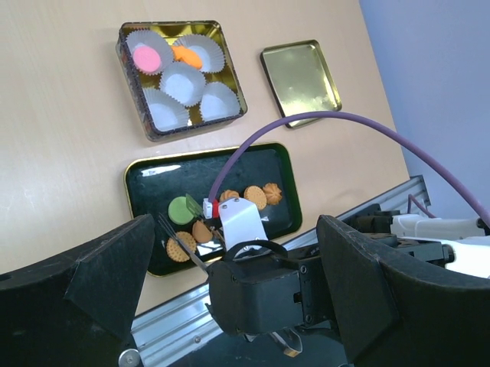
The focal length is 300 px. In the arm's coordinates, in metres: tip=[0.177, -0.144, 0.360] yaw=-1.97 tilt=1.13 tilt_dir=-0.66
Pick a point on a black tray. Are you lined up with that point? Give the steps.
Black tray: at (155, 180)
Where the gripper would land if it went straight down: (130, 233)
Offset right in the image ≈ 0.034 m
Offset up in the image ≈ 0.085 m
Image right, in the arm's axes = (cos(yaw), sin(yaw)) = (cos(-1.97), sin(-1.97)) = (-0.389, -0.921)
Image up, in the arm's axes = (-sin(yaw), cos(yaw)) = (0.921, -0.389)
Move = offset right × image right + offset up × image up = 0.034 × (-0.389, -0.921) + 0.085 × (0.921, -0.389) = (0.065, -0.064) m
Goal = tip + move = (0.177, -0.144) + (0.065, -0.064) = (0.242, -0.208) m
Distance to move = √(0.065² + (-0.064)²) = 0.091 m
Lined up (within 0.02 m)? 0.091 ≥ 0.02, so no
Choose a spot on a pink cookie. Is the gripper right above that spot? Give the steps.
Pink cookie: at (145, 56)
Where the gripper would land if it went straight down: (130, 233)
Offset right in the image ≈ 0.003 m
Offset up in the image ≈ 0.279 m
Image right, in the arm's axes = (cos(yaw), sin(yaw)) = (cos(-1.97), sin(-1.97)) = (-0.389, -0.921)
Image up, in the arm's axes = (-sin(yaw), cos(yaw)) = (0.921, -0.389)
Move = offset right × image right + offset up × image up = 0.003 × (-0.389, -0.921) + 0.279 × (0.921, -0.389) = (0.256, -0.111) m
Goal = tip + move = (0.177, -0.144) + (0.256, -0.111) = (0.433, -0.255) m
Distance to move = √(0.256² + (-0.111)²) = 0.279 m
Lined up (within 0.02 m)? 0.279 ≥ 0.02, so no
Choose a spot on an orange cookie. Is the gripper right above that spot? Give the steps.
Orange cookie: at (254, 194)
Where the gripper would land if it went straight down: (130, 233)
Offset right in the image ≈ 0.209 m
Offset up in the image ≈ 0.072 m
Image right, in the arm's axes = (cos(yaw), sin(yaw)) = (cos(-1.97), sin(-1.97)) = (-0.389, -0.921)
Image up, in the arm's axes = (-sin(yaw), cos(yaw)) = (0.921, -0.389)
Move = offset right × image right + offset up × image up = 0.209 × (-0.389, -0.921) + 0.072 × (0.921, -0.389) = (-0.015, -0.220) m
Goal = tip + move = (0.177, -0.144) + (-0.015, -0.220) = (0.162, -0.364) m
Distance to move = √((-0.015)² + (-0.220)²) = 0.221 m
Lined up (within 0.02 m)? 0.221 ≥ 0.02, so no
